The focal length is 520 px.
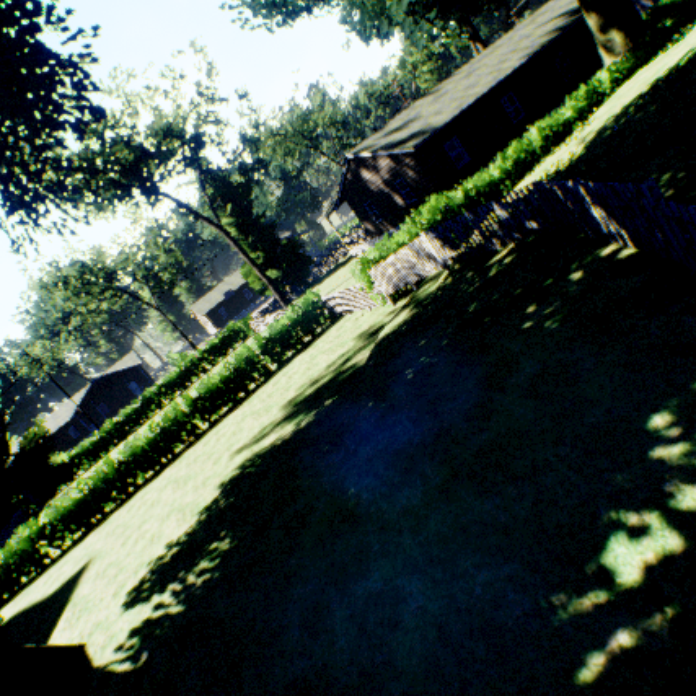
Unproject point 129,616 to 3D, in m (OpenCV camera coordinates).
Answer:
(-5.10, 6.30, 11.88)

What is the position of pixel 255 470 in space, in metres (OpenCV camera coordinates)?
(-2.71, 3.59, 15.03)

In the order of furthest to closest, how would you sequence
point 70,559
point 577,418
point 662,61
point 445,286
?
point 70,559, point 662,61, point 445,286, point 577,418

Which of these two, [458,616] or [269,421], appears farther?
[269,421]

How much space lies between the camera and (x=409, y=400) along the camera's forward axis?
10.8 metres

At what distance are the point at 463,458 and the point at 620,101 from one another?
14070 mm

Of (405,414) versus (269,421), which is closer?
(405,414)

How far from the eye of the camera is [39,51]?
1434 centimetres

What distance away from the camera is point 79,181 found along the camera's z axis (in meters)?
36.3

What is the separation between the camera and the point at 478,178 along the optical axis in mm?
22356

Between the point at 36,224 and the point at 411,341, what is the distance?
1162 centimetres

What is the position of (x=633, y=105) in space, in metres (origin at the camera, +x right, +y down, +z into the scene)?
(7.79, -6.61, 14.66)

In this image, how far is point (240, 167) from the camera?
130 ft

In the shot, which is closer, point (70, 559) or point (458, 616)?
point (458, 616)

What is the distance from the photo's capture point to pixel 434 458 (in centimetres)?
839

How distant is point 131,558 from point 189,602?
623cm

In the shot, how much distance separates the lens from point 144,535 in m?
16.8

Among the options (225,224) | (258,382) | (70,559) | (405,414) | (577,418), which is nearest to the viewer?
(577,418)

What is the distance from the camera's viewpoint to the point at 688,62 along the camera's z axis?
13.5 m

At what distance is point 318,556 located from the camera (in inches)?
348

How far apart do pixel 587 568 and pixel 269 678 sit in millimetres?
4511

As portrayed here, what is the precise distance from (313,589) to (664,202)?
7277 millimetres

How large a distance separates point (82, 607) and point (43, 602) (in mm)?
4694
